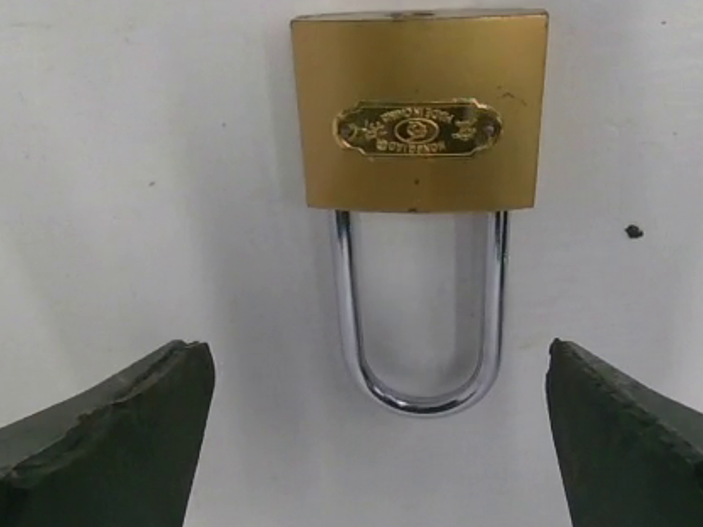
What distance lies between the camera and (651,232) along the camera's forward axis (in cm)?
16.9

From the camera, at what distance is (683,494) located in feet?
0.265

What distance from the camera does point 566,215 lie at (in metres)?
0.171

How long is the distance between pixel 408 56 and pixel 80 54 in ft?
0.287

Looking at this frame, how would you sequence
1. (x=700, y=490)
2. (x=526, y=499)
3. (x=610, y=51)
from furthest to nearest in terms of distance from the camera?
(x=526, y=499), (x=610, y=51), (x=700, y=490)

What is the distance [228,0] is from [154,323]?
0.328 feet

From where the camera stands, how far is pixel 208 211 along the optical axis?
18.7cm

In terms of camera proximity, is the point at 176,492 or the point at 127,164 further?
the point at 127,164

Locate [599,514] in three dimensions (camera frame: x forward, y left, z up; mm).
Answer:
(113, -43, -44)

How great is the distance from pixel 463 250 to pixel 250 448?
104mm

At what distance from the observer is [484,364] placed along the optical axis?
0.640 feet

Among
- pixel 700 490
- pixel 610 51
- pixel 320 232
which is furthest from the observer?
pixel 320 232

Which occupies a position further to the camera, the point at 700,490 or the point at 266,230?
the point at 266,230

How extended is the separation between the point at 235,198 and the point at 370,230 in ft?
0.125

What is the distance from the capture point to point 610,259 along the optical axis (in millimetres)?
174

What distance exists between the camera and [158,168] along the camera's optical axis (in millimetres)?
184

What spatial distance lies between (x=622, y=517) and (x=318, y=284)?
0.111 meters

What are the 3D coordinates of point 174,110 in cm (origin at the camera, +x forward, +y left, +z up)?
(17.5, 4.6, 4.0)

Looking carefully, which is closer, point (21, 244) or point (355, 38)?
point (355, 38)

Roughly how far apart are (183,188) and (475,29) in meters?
0.090

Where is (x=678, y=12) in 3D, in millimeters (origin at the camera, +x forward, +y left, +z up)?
(145, -73, 56)

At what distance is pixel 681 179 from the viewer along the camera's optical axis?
0.162 m

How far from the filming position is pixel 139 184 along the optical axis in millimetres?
187
